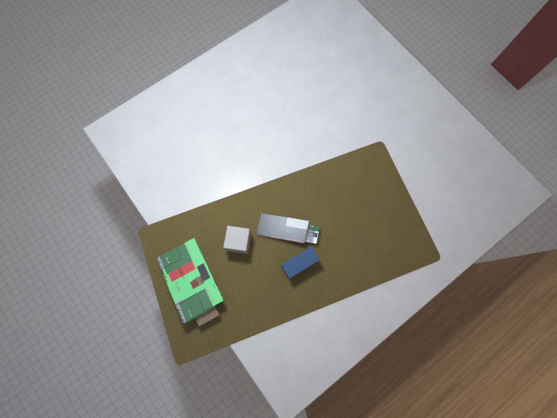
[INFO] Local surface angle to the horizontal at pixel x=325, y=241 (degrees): 0
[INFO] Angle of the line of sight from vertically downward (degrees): 15
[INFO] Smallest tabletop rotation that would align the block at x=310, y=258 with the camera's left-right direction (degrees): 31
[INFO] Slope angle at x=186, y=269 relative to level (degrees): 10
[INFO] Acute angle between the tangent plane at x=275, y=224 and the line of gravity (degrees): 81
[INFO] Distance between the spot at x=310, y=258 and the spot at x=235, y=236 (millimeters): 187
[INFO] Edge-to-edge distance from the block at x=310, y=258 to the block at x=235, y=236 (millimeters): 89
